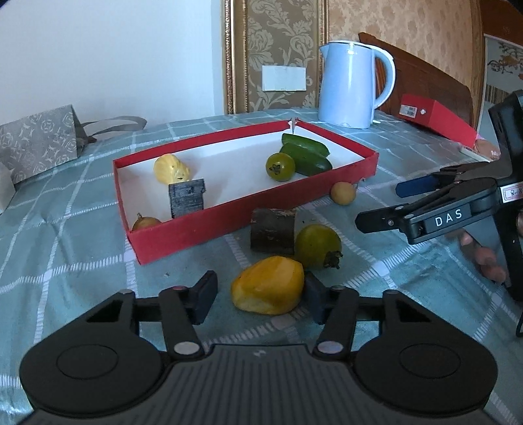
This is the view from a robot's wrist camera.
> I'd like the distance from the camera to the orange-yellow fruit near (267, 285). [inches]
Around 5.4 in.
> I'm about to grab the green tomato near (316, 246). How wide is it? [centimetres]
Around 3.4 cm across.
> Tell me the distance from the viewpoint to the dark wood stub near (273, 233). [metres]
Approximately 0.179 m.
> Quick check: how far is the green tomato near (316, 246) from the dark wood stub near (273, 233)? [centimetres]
Close to 3.3 cm.
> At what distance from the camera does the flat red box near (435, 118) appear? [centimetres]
Somewhere near 58.1 cm.
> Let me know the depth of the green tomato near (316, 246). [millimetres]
166 mm or so.
